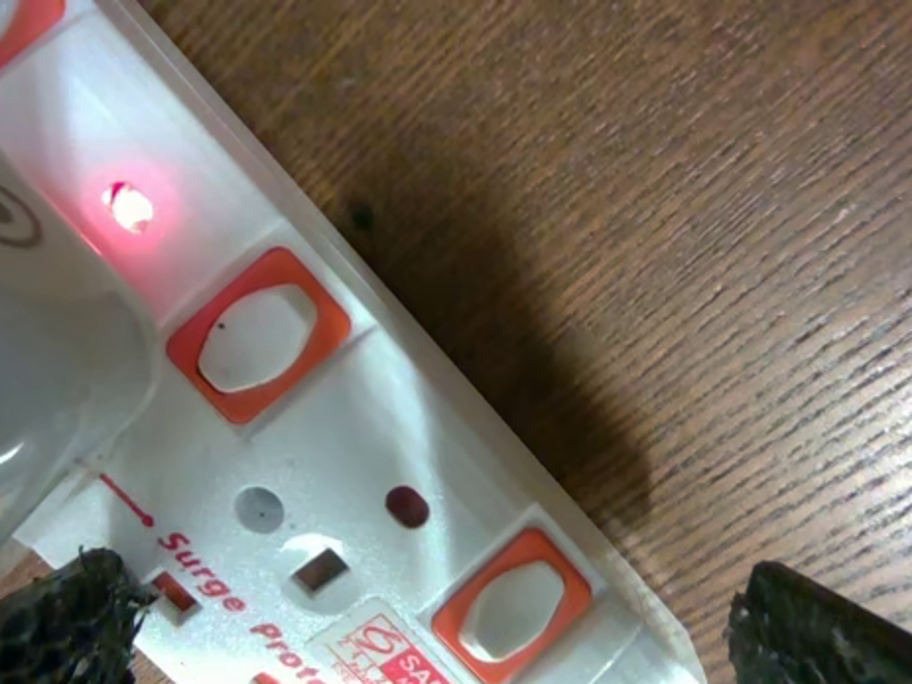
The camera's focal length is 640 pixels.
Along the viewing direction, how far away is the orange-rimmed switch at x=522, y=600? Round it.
4 inches

